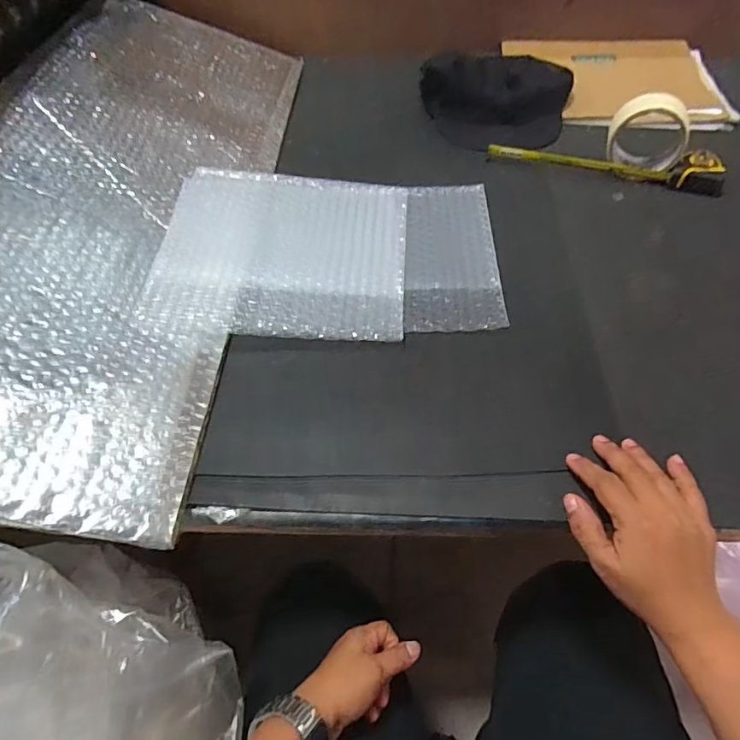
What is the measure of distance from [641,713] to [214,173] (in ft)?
2.36

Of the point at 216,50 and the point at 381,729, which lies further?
the point at 216,50

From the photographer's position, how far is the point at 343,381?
18.42 inches

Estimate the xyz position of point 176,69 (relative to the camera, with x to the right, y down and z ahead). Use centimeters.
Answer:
(-27.4, -42.5, 70.8)

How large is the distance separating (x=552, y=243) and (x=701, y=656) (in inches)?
15.59

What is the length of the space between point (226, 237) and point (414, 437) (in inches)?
11.59

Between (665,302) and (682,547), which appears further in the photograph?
(665,302)

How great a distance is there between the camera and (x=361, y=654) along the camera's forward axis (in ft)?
1.46

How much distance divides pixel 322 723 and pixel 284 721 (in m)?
0.03

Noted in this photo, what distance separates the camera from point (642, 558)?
34.5 centimetres

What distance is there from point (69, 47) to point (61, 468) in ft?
1.92

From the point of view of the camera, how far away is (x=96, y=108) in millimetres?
606

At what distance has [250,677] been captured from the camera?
51.3 centimetres

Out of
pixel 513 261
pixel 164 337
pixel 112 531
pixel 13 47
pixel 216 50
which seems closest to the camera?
pixel 112 531

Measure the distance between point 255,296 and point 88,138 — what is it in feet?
1.00

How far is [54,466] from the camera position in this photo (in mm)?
376

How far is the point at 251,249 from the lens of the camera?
52.6 cm

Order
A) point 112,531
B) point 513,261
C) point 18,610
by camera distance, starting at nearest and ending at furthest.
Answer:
1. point 18,610
2. point 112,531
3. point 513,261

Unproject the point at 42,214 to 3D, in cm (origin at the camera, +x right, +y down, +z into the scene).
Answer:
(-32.9, -15.7, 50.2)

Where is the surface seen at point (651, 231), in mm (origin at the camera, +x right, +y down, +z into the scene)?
(313, -154, 556)

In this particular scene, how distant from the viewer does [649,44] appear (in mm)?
791

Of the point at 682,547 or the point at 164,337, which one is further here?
the point at 164,337

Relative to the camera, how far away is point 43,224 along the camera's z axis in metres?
0.50
